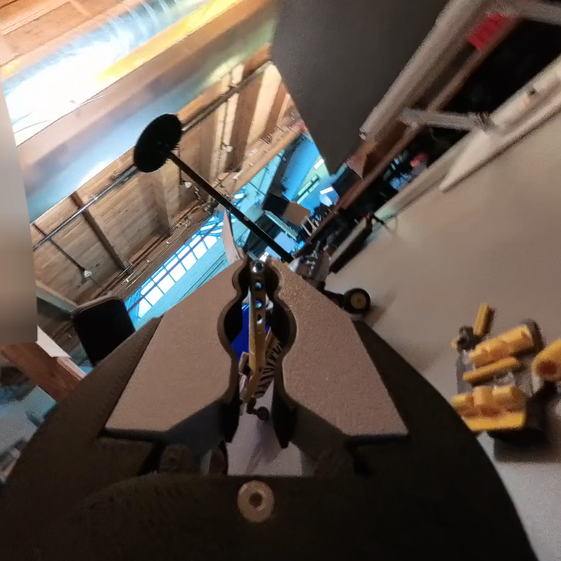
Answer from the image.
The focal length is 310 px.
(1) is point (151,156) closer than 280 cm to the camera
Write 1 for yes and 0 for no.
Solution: 1
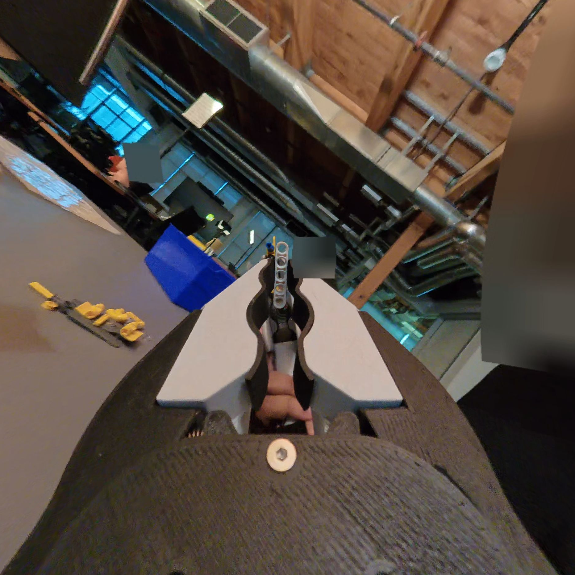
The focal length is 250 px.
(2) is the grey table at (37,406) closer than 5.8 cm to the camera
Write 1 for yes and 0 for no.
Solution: 0
